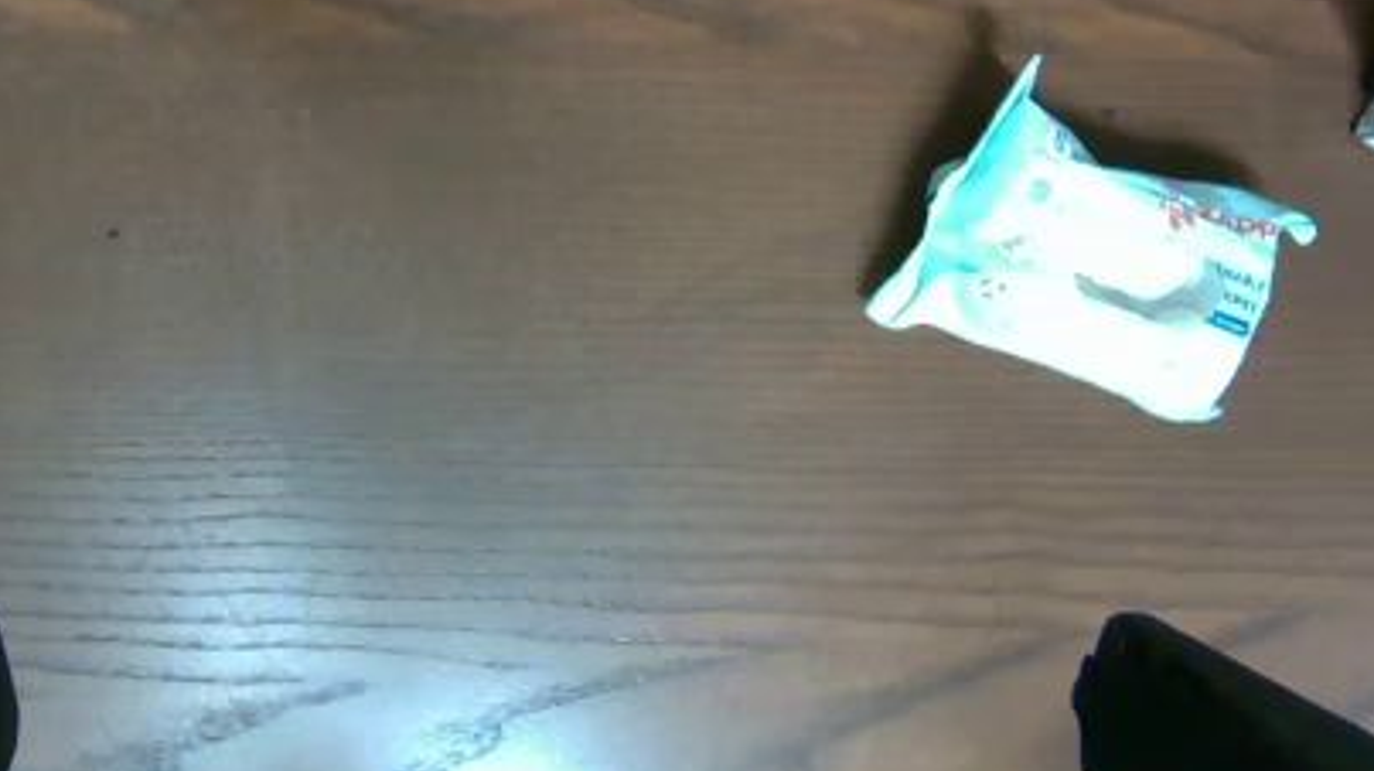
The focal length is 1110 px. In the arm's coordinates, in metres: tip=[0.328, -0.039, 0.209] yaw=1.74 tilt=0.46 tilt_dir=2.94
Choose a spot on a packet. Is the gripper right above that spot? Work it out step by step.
Packet: at (1092, 267)
Spot straight below the gripper: (394, 387)
Gap right in the image ~ 0.191 m
Gap up in the image ~ 0.035 m
Image right, in the arm's axes = (cos(yaw), sin(yaw)) = (cos(1.74), sin(1.74)) = (-0.168, 0.986)
Image up, in the arm's axes = (-sin(yaw), cos(yaw)) = (-0.986, -0.168)
Move = gap right * image right + gap up * image up = 0.191 * (-0.168, 0.986) + 0.035 * (-0.986, -0.168) = (-0.067, 0.182) m
New position = tip + move = (0.328, -0.039) + (-0.067, 0.182) = (0.261, 0.143) m
Distance to move = sqrt((-0.067)**2 + 0.182**2) = 0.194 m
Lined up (within 0.02 m)? 0.194 >= 0.02, so no
